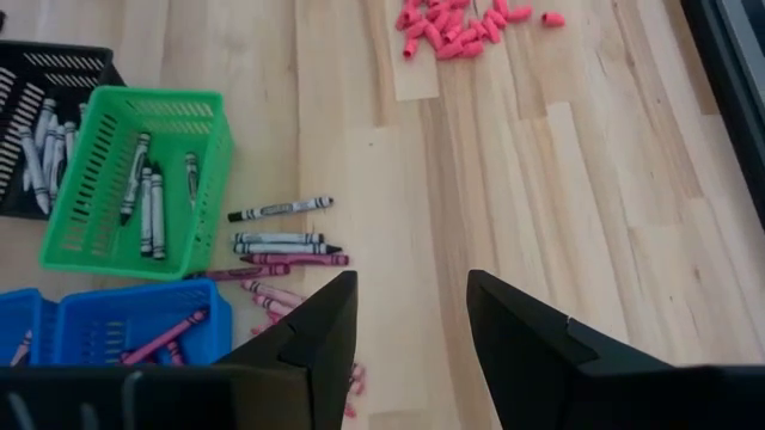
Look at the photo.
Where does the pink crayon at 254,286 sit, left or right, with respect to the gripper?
left

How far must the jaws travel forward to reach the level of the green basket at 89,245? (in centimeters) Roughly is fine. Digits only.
19

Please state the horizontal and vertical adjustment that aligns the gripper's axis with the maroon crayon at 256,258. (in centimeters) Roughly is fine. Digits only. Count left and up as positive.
(+11, -9)

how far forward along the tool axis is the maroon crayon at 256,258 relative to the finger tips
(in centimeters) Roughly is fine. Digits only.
20

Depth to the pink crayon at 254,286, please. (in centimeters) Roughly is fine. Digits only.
32

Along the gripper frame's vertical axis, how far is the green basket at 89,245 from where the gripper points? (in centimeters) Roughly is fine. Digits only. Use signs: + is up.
-8

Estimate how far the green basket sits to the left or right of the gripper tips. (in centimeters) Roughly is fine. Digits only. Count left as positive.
+25

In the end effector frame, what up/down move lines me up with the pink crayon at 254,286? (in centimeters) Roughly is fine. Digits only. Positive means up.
-11

